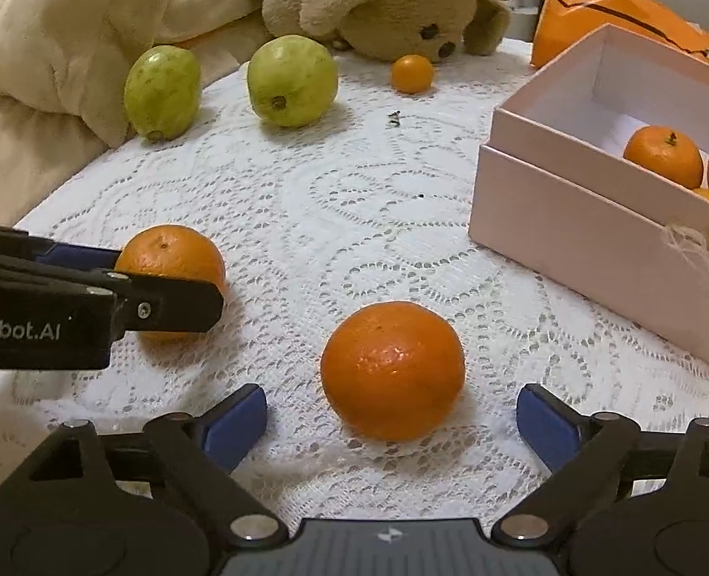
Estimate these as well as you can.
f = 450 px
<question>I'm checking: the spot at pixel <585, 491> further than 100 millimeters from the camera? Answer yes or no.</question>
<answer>No</answer>
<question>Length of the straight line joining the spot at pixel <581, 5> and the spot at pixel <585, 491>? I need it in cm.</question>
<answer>Approximately 35.8 centimeters</answer>
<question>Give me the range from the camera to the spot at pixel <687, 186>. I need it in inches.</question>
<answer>Approximately 7.2 inches</answer>
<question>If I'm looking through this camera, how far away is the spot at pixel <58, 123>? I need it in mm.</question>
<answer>Approximately 291 millimeters</answer>
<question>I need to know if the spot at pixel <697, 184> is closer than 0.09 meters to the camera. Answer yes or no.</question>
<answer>No</answer>
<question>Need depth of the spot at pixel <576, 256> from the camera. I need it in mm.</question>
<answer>Approximately 166 millimeters</answer>
